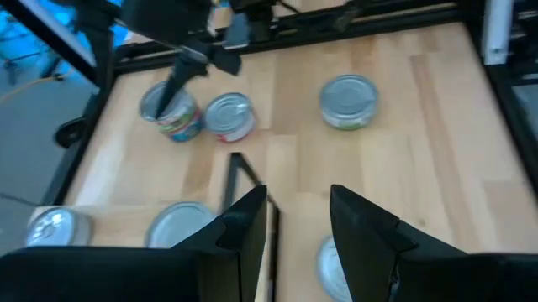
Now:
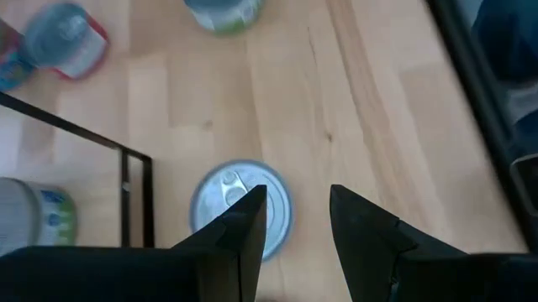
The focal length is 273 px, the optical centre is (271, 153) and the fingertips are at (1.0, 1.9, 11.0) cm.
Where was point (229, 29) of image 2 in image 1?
[348, 128]
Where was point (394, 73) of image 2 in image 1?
[478, 180]
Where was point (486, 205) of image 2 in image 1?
out of view
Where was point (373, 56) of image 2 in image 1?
[461, 166]
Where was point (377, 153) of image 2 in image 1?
[461, 240]
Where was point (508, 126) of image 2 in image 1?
out of view
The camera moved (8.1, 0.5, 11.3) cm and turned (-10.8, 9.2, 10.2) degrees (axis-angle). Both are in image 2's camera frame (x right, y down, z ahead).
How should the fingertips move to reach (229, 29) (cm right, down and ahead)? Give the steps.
In image 1: (348, 128)
Lens distortion: small
With the camera's turn undone = (348, 128) rotated by (10.8, -9.2, -10.2) degrees = (294, 67)
Disparity in x = 294 - 229 = 65 px
Pixels from centre = 294 - 271 = 23 px
Depth = (focal length * move right - pixels from centre * move ahead) / disparity = (273 * 8.1 - 23 * 11.3) / 65 = (2211.3 - 259.9) / 65 = 1951.4 / 65 = 30.0 cm
Right of the camera = (x - centre x) * depth / focal length = (229 - 271) * 30.0 / 273 = -4.6 cm
Down from the camera = (y - centre y) * depth / focal length = (29 - 153) * 30.0 / 273 = -13.6 cm
From the fingertips = (right, down, depth) - fingertips = (-4.6, -13.6, 30.0) - (1.0, 1.9, 11.0) = (-5.6, -15.5, 19.0) cm
Between the fingers? no
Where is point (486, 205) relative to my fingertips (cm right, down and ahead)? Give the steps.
In image 1: out of view, so can't triangulate
Estimated depth ~ 21.5 cm
Right of the camera ~ 17.2 cm
Down from the camera ~ 4.1 cm
From the fingertips = (right, down, depth) - fingertips = (17.2, 4.1, 21.5) - (1.0, 1.9, 11.0) = (16.2, 2.2, 10.5) cm
Between the fingers? no
